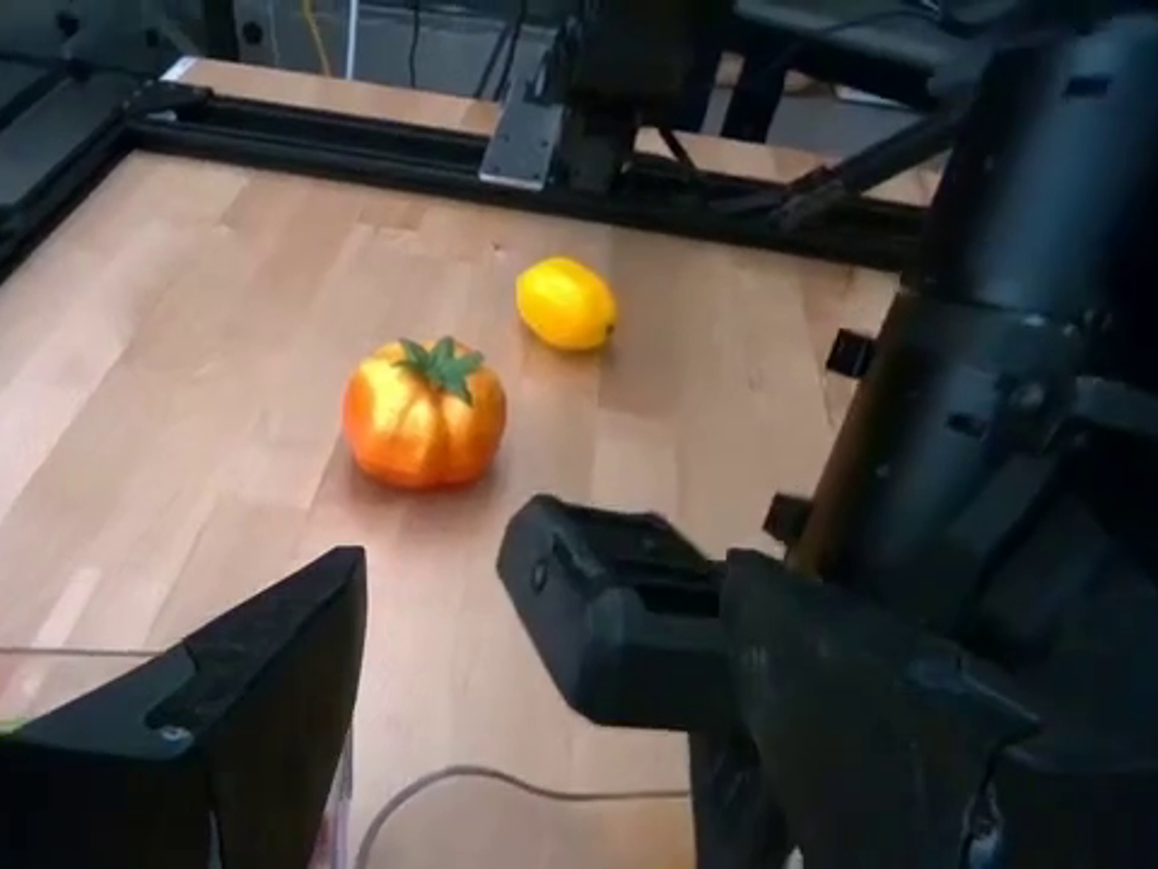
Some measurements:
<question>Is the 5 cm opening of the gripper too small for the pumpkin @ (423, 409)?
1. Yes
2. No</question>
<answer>1</answer>
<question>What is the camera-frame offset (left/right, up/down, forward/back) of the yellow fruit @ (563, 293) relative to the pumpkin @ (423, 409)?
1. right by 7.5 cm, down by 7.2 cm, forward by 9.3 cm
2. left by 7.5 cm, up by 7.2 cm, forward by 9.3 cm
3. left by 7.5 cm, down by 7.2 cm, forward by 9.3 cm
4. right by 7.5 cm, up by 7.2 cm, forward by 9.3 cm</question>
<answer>4</answer>
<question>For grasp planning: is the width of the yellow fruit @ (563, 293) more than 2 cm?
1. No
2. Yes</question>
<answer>2</answer>
